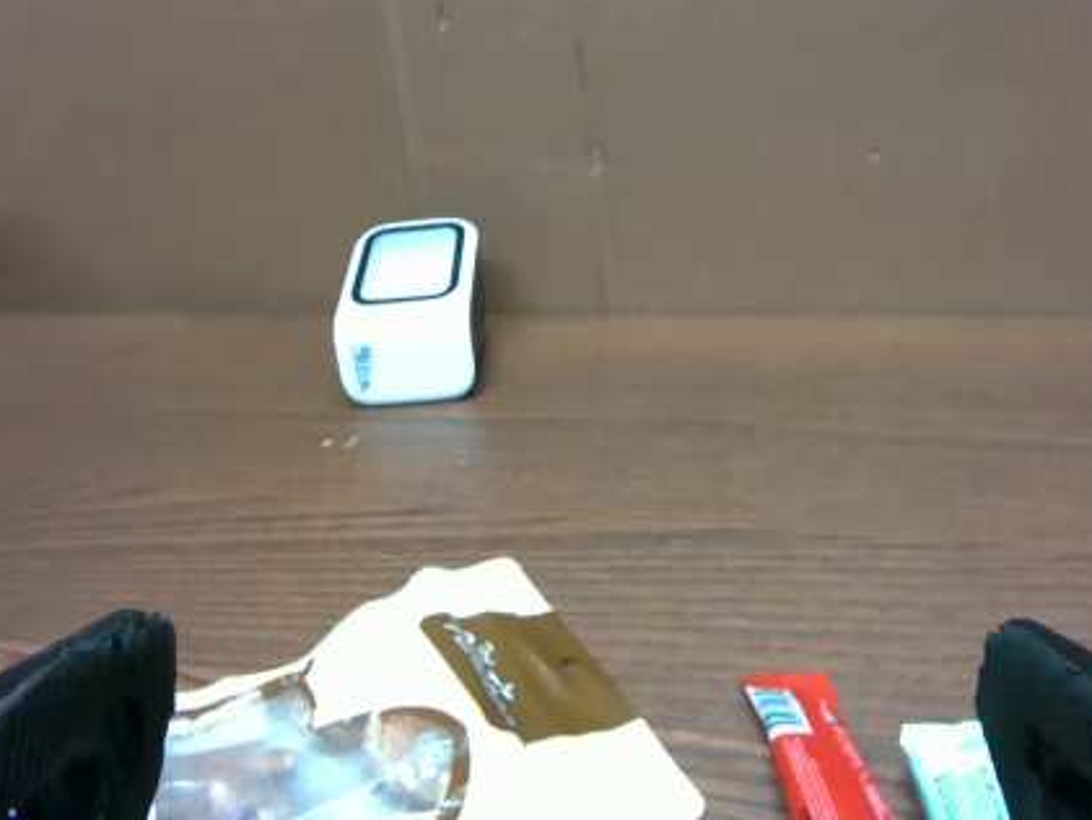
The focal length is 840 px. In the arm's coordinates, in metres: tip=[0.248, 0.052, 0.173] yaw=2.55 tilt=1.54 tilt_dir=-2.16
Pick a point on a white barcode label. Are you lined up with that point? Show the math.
White barcode label: at (776, 704)
Where the gripper would land if lowered straight down: below the picture
Gap right in the picture ≈ 0.052 m
Gap up in the picture ≈ 0.147 m
Picture right, in the arm's axes = (cos(yaw), sin(yaw)) = (cos(2.55), sin(2.55)) = (-0.830, 0.558)
Picture up, in the arm's axes = (-sin(yaw), cos(yaw)) = (-0.558, -0.830)
Move = gap right × picture right + gap up × picture up = 0.052 × (-0.830, 0.558) + 0.147 × (-0.558, -0.830) = (-0.125, -0.093) m
Target = tip + move = (0.248, 0.052) + (-0.125, -0.093) = (0.123, -0.041) m
Distance to move = √((-0.125)² + (-0.093)²) = 0.156 m
Lined up (within 0.02 m)? 0.156 ≥ 0.02, so no
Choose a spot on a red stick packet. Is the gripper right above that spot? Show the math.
Red stick packet: at (828, 782)
Where the gripper would land if lowered straight down: below the picture
Gap right in the picture ≈ 0.061 m
Gap up in the picture ≈ 0.108 m
Picture right, in the arm's axes = (cos(yaw), sin(yaw)) = (cos(2.55), sin(2.55)) = (-0.830, 0.558)
Picture up, in the arm's axes = (-sin(yaw), cos(yaw)) = (-0.558, -0.830)
Move = gap right × picture right + gap up × picture up = 0.061 × (-0.830, 0.558) + 0.108 × (-0.558, -0.830) = (-0.111, -0.056) m
Target = tip + move = (0.248, 0.052) + (-0.111, -0.056) = (0.137, -0.004) m
Distance to move = √((-0.111)² + (-0.056)²) = 0.124 m
Lined up (within 0.02 m)? 0.124 ≥ 0.02, so no
